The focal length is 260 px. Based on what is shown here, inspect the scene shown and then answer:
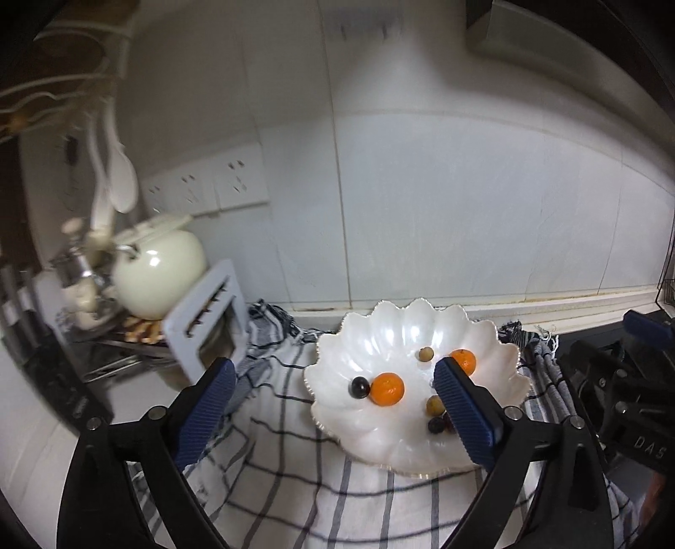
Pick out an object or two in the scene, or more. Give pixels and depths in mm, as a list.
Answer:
- bowl (405, 325): 401 mm
- dark berry (359, 387): 318 mm
- cream teapot (158, 270): 280 mm
- cloth (287, 477): 238 mm
- white rack (203, 321): 312 mm

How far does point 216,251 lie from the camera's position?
41.8 cm

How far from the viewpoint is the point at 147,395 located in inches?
13.61

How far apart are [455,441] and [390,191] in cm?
33.9

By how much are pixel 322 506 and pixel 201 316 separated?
28.3 centimetres

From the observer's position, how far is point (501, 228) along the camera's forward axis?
34.4 centimetres

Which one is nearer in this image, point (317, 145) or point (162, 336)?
point (162, 336)

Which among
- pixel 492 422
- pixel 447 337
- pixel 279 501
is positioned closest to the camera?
pixel 492 422

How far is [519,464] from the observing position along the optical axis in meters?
0.04

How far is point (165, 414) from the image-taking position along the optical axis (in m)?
0.07

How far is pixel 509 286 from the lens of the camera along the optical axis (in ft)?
1.29

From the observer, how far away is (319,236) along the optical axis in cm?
38.8

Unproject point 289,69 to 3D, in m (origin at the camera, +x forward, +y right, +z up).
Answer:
(0.260, -0.062, 0.300)

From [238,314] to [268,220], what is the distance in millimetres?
166

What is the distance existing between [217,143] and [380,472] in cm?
49.2

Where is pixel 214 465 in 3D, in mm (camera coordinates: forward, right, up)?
(244, -151, -225)

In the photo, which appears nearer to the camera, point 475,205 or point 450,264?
point 475,205

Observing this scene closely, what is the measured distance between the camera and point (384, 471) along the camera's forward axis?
0.23 metres
